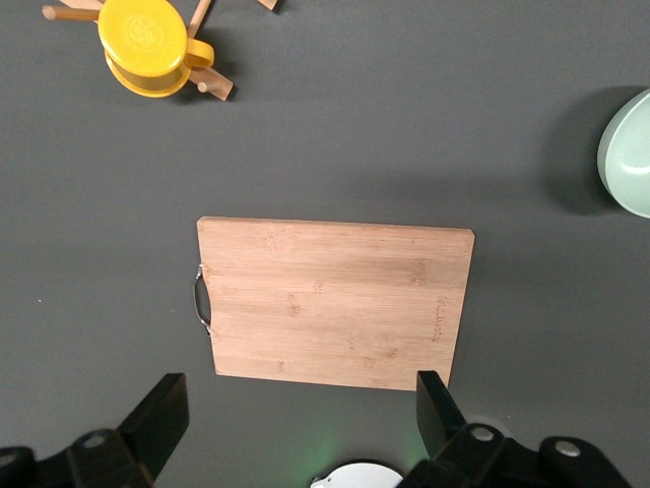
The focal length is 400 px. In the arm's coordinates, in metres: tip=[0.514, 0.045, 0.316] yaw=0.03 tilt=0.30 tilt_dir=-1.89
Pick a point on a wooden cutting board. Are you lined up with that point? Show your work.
Wooden cutting board: pixel (319, 302)
Spot straight below the gripper: (347, 201)
Gap right in the picture ~ -0.035 m
Gap up in the picture ~ -0.130 m
Picture right, in the arm's axes = (cos(yaw), sin(yaw)) = (cos(0.03), sin(0.03)) = (1.000, 0.030)
Picture up, in the arm's axes = (-sin(yaw), cos(yaw)) = (-0.030, 1.000)
Move = gap right * picture right + gap up * picture up = -0.035 * (1.000, 0.030) + (-0.130) * (-0.030, 1.000) = (-0.031, -0.131) m
Target = tip + move = (0.514, 0.045) + (-0.031, -0.131) = (0.483, -0.086) m
Length of the move = sqrt((-0.031)**2 + (-0.131)**2) = 0.135 m
Lined up (within 0.02 m)? 0.135 >= 0.02, so no
